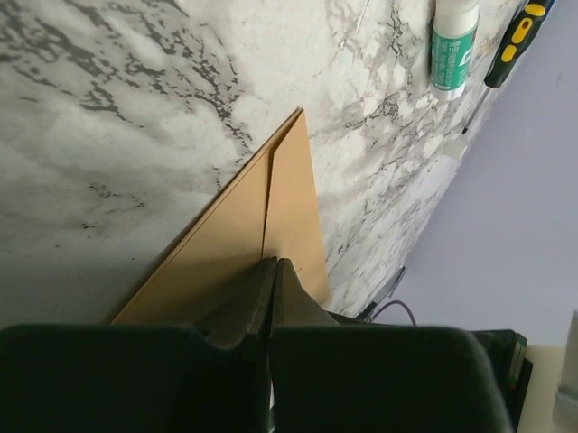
In this photo, does point [514, 53] lie less than 70 centimeters from the point the shot was taken from?
Answer: yes
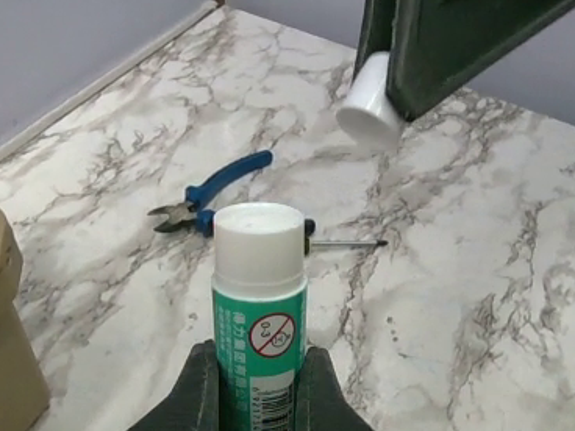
In this photo, does point [408, 325] lie less than 100 centimeters from the point the shot was taken from?
Answer: yes
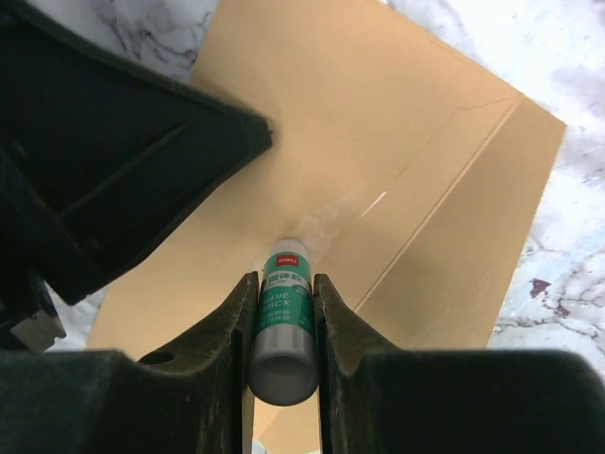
In this photo, does point [601, 234] lie less than 30 centimeters from the point the shot was taken from?
Answer: yes
